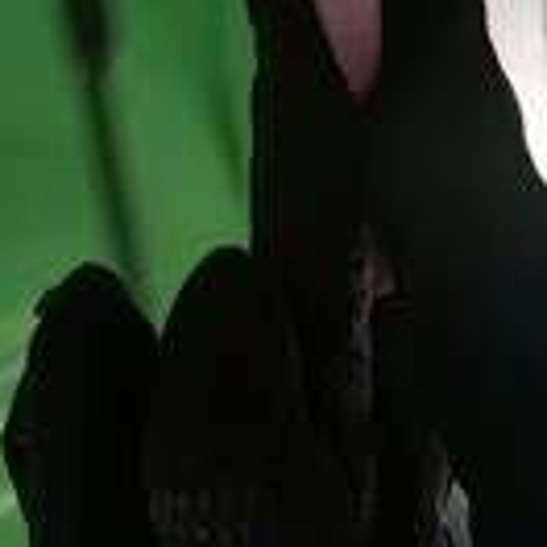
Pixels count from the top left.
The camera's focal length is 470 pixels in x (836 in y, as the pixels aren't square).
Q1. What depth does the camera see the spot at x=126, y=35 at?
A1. 44.9 inches

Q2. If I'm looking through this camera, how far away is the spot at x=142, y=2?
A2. 45.9 inches

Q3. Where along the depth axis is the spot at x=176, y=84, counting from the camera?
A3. 47.9 inches

